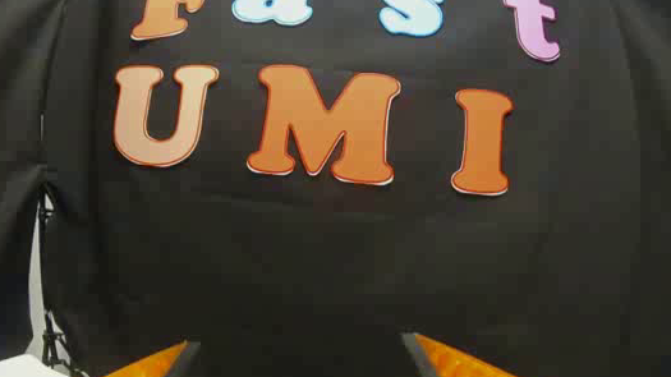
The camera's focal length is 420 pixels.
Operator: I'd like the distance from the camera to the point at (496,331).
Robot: Approximately 107.4 centimetres.
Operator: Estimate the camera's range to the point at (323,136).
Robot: Roughly 108.2 centimetres.
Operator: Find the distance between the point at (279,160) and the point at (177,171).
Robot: It's about 28.9 centimetres.
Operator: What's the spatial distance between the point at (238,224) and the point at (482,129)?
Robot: approx 72.8 centimetres
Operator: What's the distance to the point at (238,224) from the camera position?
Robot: Estimated at 107.8 centimetres.
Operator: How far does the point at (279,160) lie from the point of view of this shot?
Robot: I'd say 107.8 centimetres.
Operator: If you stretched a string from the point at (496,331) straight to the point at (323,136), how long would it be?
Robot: The distance is about 79.6 centimetres.
